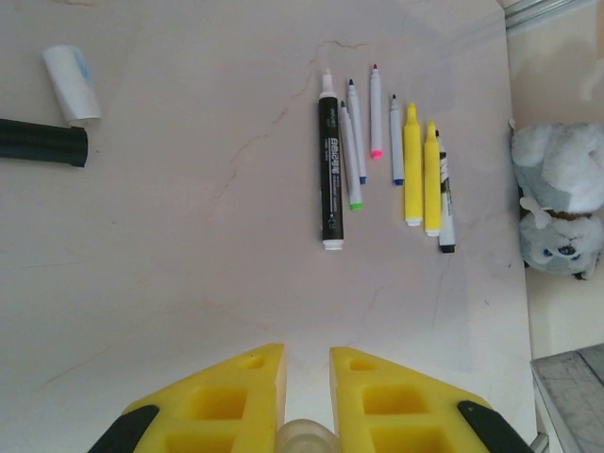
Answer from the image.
In this image, the depth of the table at 189,264 is roughly 8 inches.
In the depth comparison of pixel 273,115 and pixel 436,298, the closer one is pixel 273,115.
Along the camera's viewing axis, pixel 69,53 is 6 inches out.
Seen from the camera, pixel 494,389 lies further off than pixel 317,121 by about 8 inches.
The camera depth at pixel 221,33 is 9 inches.
Pixel 111,62 lies at roughly 7 inches from the camera.
